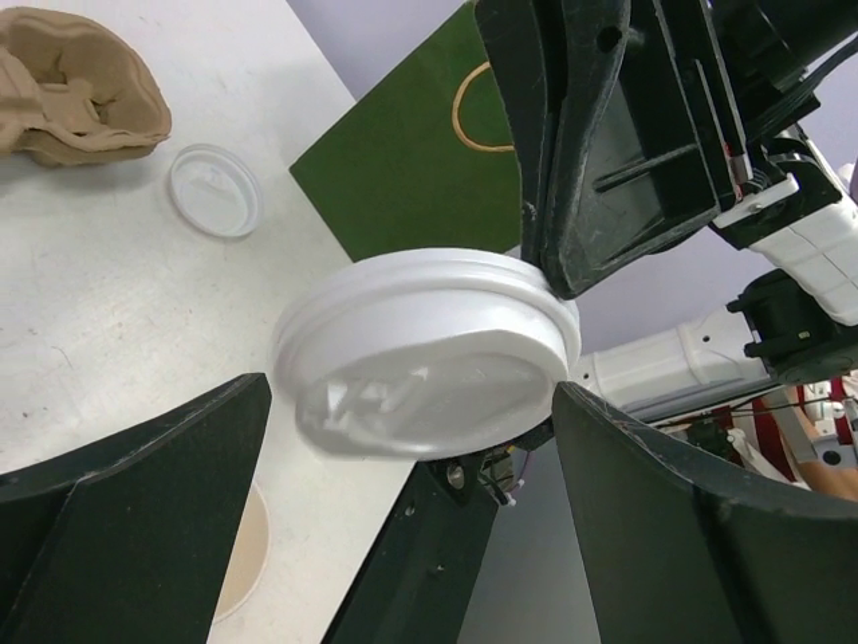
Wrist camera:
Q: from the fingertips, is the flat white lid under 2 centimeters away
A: No
